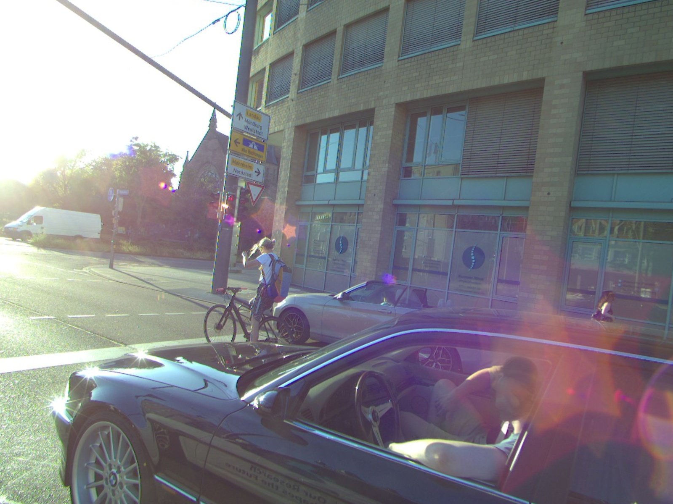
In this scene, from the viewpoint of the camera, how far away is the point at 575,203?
1130 centimetres

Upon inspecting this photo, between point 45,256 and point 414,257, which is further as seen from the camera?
point 45,256

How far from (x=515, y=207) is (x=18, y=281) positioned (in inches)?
546

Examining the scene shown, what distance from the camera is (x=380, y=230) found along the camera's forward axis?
47.4 feet

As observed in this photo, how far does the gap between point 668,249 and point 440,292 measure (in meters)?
5.80

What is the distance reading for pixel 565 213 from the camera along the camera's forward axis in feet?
36.2

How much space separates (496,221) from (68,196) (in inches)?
3011

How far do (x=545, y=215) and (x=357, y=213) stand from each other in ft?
22.5

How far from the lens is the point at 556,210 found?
36.5 ft

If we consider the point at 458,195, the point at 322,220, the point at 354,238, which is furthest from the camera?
the point at 322,220

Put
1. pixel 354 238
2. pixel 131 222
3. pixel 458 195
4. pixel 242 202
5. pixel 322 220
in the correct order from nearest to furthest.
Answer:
1. pixel 458 195
2. pixel 354 238
3. pixel 322 220
4. pixel 242 202
5. pixel 131 222

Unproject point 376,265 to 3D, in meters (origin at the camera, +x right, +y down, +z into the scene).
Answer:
(1.36, 0.47, 14.46)

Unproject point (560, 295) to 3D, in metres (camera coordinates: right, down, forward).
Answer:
(6.02, 1.14, 11.45)

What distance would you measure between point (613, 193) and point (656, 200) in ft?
2.97

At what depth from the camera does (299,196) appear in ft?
61.6

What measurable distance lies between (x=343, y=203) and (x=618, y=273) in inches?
361

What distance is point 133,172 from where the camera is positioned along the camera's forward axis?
149 feet

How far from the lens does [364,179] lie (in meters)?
16.4

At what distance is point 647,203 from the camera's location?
1050 cm

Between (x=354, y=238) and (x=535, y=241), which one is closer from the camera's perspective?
(x=535, y=241)

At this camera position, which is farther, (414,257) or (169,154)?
(169,154)

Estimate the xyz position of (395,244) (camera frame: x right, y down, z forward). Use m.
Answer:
(2.08, -0.26, 14.91)

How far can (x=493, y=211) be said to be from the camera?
1282 cm
